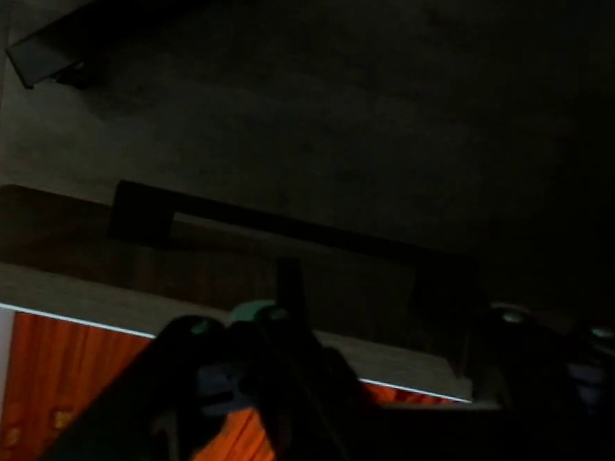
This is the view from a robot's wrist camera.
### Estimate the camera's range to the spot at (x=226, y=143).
Around 40.9 inches

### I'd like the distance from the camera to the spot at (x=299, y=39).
Around 39.9 inches

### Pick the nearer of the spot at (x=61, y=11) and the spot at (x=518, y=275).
The spot at (x=61, y=11)

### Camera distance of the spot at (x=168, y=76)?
Around 39.7 inches

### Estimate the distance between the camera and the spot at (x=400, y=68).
Around 40.8 inches

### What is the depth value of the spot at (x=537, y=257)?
Around 44.5 inches

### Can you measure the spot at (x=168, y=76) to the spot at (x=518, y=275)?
Around 33.2 inches

